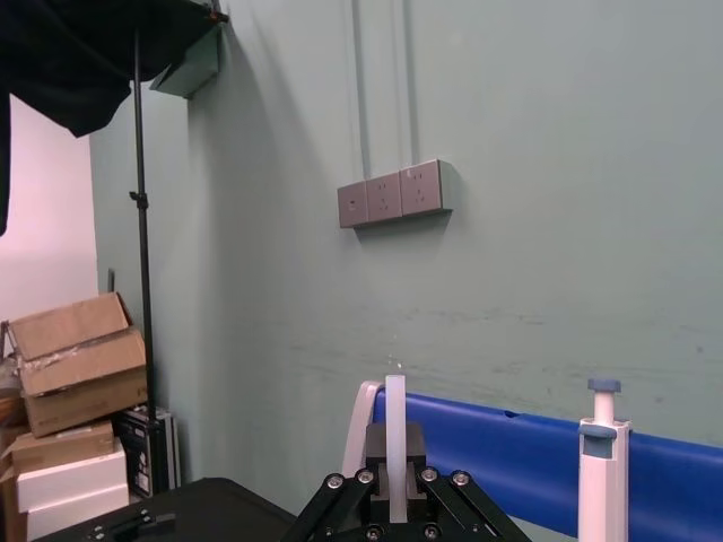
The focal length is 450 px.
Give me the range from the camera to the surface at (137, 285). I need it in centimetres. 200.0
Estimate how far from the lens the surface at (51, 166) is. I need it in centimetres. 227.7
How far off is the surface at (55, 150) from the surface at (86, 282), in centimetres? 70.4
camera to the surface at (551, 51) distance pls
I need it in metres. 0.659
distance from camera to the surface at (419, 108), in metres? 0.835
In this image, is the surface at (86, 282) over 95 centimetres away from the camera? yes
